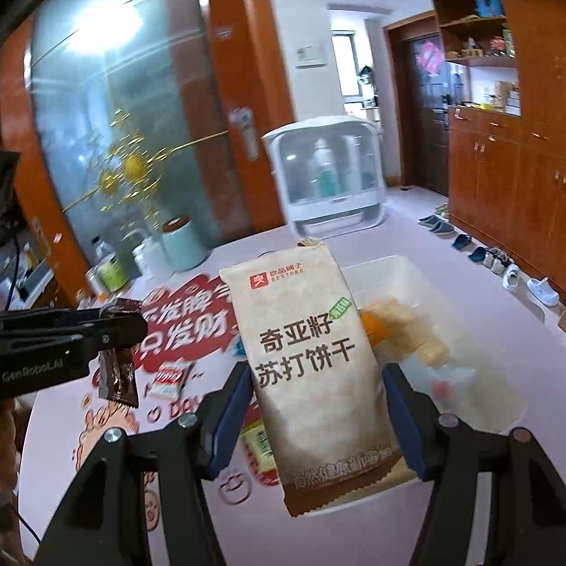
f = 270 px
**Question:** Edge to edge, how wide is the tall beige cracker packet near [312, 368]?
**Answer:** 2.2 inches

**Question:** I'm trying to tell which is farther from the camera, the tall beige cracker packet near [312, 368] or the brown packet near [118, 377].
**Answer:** the brown packet

